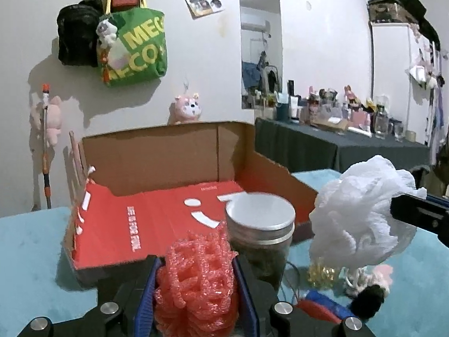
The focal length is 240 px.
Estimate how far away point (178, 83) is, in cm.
117.5
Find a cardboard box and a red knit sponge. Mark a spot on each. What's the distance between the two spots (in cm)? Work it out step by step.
Cardboard box: pixel (152, 167), depth ~ 49.2 cm
Red knit sponge: pixel (195, 309), depth ~ 9.1 cm
Offset across the image ~ 14.4 cm
Depth offset = 49.2 - 9.1 = 40.1 cm
Straight-line distance = sqrt(offset across the image**2 + depth offset**2) = sqrt(14.4**2 + 40.1**2) = 42.6 cm
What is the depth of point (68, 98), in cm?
104.1
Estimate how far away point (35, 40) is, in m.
0.84
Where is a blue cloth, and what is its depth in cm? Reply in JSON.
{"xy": [27, 279], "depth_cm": 26.9}
